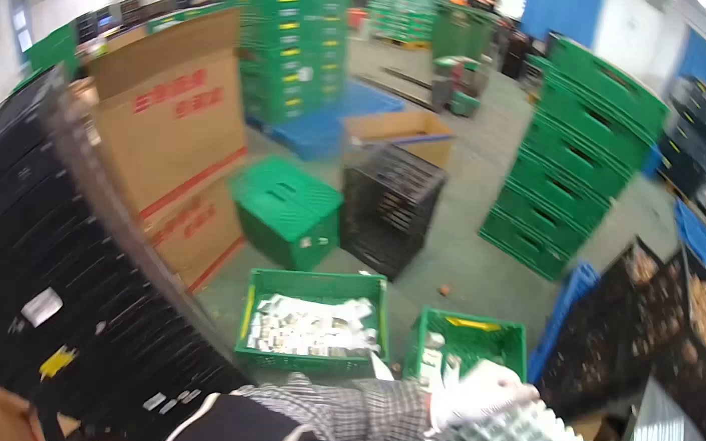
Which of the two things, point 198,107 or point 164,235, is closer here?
point 198,107

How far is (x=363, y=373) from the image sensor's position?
1056 millimetres

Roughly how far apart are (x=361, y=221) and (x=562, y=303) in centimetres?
123.4

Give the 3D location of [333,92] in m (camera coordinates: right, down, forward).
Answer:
(-0.158, -1.070, 2.398)

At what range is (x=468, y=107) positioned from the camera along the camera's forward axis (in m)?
2.40

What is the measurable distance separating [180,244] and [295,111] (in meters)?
1.49

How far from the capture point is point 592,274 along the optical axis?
1.26 m

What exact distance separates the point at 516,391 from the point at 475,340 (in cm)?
84.6

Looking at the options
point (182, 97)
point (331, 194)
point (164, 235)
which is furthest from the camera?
point (331, 194)

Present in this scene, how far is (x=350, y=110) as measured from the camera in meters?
2.34

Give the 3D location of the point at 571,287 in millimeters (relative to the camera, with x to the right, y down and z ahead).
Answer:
(1262, 357, 1405)

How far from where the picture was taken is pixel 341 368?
1.15 m

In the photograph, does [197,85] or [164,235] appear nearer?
[197,85]

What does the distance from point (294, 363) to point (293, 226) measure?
0.58 metres

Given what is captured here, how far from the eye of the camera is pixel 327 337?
50.76 inches

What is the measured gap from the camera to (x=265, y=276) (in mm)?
1353

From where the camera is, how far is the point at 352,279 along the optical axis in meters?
1.36

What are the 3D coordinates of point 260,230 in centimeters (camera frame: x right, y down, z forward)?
(-45.5, 4.6, 147.4)

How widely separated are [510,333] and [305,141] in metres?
1.76

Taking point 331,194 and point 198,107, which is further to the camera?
point 331,194

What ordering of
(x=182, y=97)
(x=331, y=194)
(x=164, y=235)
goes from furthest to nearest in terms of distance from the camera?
(x=331, y=194), (x=164, y=235), (x=182, y=97)

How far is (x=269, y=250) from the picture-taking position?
59.45 inches

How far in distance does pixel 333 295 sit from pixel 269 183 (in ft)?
2.25
